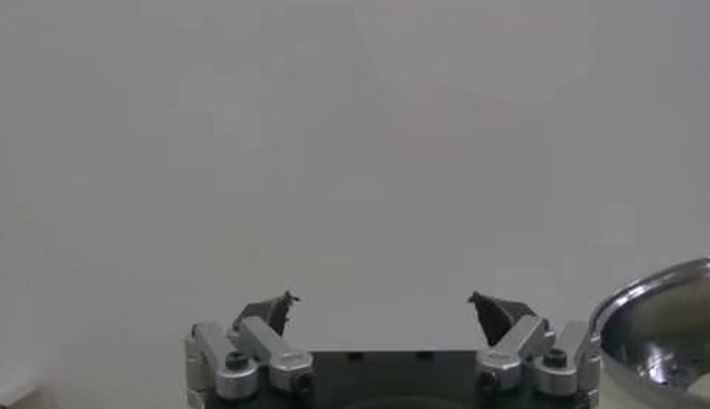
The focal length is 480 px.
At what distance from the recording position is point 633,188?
1.934 feet

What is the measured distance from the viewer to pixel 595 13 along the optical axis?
563 millimetres

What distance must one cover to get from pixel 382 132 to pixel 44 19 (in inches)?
17.26

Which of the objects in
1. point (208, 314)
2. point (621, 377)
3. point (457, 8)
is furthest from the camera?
point (208, 314)

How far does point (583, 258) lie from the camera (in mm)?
604

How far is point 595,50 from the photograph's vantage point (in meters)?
0.568

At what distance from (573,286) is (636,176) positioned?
0.512ft

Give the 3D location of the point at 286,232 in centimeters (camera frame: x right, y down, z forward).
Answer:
(-8.6, 3.5, 60.9)

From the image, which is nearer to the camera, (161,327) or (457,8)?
(457,8)

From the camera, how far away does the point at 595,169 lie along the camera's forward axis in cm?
58.8

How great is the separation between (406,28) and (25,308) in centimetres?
60.2

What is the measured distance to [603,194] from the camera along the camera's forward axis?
0.591 metres

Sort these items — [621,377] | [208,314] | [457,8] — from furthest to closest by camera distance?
[208,314] → [457,8] → [621,377]

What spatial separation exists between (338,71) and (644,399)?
0.446m

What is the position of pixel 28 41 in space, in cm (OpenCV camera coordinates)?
(-40.3, -20.1, 58.6)

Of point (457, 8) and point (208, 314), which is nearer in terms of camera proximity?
point (457, 8)

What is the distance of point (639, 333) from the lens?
0.418 meters

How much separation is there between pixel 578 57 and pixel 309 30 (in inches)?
12.82

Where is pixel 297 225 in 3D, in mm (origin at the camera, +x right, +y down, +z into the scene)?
(-71, 25, 607)

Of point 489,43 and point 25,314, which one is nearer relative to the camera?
point 489,43

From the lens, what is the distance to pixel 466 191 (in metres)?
0.596

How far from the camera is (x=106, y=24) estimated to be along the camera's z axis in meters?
0.581
